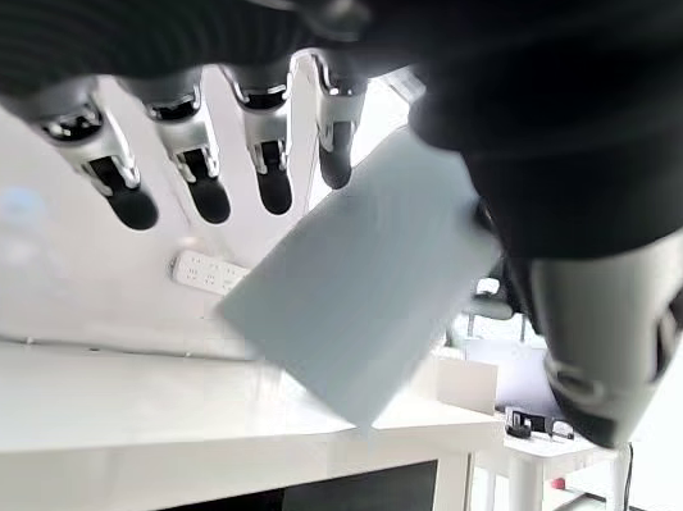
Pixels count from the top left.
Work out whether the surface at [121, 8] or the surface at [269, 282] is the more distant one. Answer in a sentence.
Looking at the surface at [121, 8] and the surface at [269, 282], the one further back is the surface at [269, 282].
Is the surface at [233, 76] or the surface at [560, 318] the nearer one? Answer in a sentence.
Weighing the surface at [233, 76] against the surface at [560, 318] for camera distance, the nearer is the surface at [560, 318].
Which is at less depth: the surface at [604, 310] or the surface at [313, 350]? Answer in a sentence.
For the surface at [604, 310] versus the surface at [313, 350], closer to the camera is the surface at [604, 310].
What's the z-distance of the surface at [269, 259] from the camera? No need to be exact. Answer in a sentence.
Relative to the camera, the surface at [269, 259] sits at a depth of 0.17 metres.
